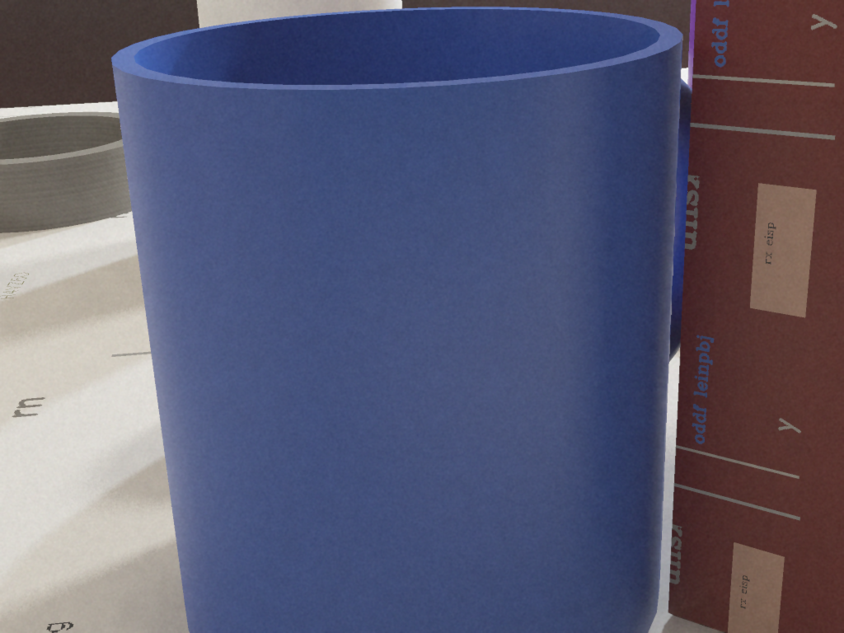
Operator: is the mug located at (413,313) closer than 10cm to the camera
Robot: No.
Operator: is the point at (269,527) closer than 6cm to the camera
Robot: No.
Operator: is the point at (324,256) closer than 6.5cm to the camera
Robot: No.
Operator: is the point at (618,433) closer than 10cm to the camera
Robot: No.
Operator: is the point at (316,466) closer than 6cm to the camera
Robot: No.
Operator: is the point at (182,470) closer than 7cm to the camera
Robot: No.
